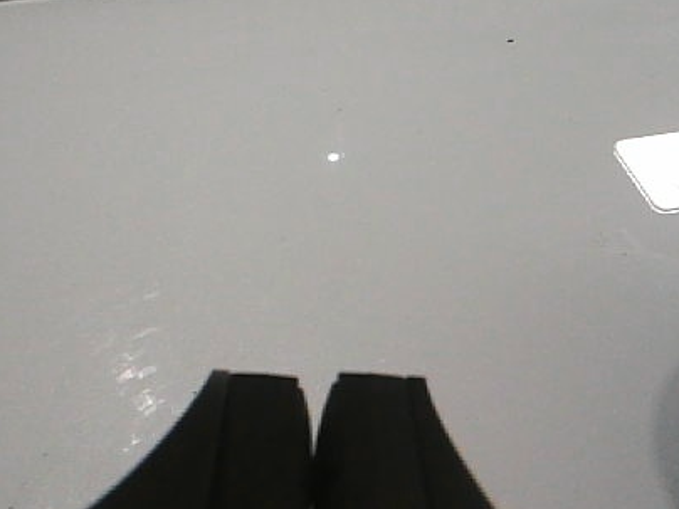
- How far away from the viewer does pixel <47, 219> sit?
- 527 mm
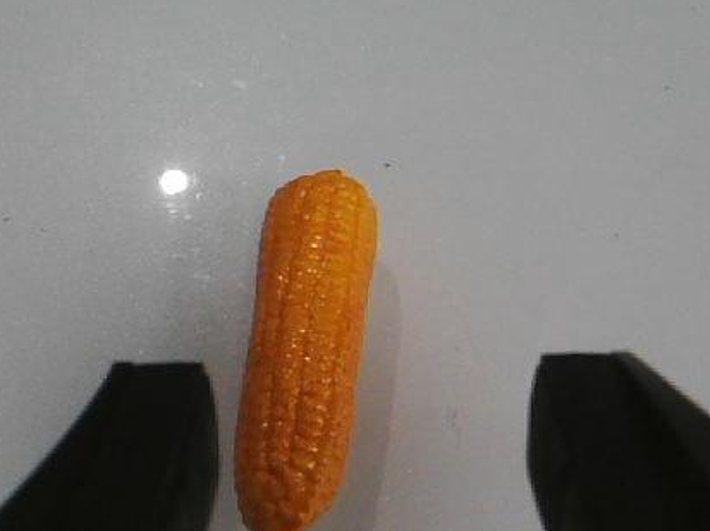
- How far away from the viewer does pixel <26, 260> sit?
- 349 mm
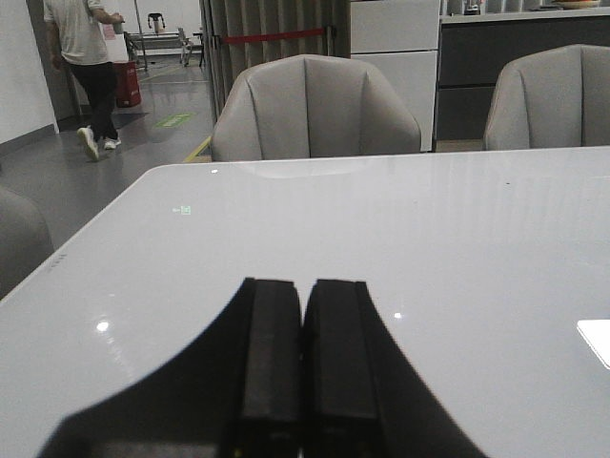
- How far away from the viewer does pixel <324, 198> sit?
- 712 mm
